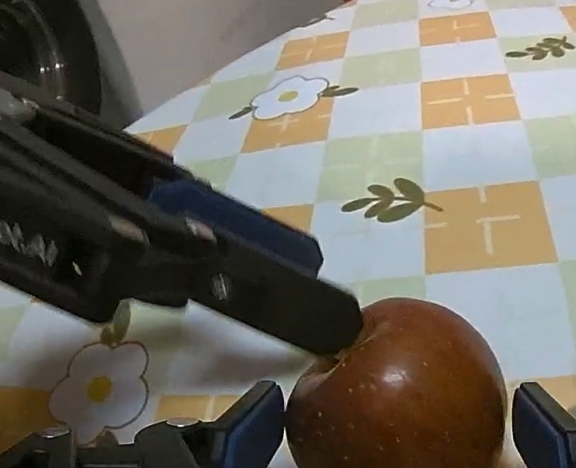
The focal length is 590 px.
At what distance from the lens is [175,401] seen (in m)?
0.23

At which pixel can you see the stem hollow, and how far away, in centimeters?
[333,370], 12.8 centimeters

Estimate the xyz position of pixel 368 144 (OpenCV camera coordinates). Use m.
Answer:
(0.043, -0.049, 0.321)

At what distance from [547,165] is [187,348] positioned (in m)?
0.19

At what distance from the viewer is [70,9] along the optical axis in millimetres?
1093

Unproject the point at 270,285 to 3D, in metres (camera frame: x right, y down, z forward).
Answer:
(-0.004, 0.011, 0.135)

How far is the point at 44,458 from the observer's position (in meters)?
0.08

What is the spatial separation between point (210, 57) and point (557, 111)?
1054mm

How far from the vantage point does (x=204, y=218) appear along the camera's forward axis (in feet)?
0.61

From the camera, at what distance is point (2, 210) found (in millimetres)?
95

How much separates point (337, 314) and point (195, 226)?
0.122 ft

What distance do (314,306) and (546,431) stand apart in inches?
2.29

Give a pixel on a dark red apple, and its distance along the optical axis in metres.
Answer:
[399, 416], 0.117 metres

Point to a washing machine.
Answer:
(28,34)

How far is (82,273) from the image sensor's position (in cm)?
10.2

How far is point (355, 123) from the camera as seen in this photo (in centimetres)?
34.2

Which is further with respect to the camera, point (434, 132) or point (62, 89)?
point (62, 89)

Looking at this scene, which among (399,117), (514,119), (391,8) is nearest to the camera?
(514,119)

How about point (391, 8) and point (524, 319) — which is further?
point (391, 8)

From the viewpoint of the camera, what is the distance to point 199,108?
42.7 centimetres
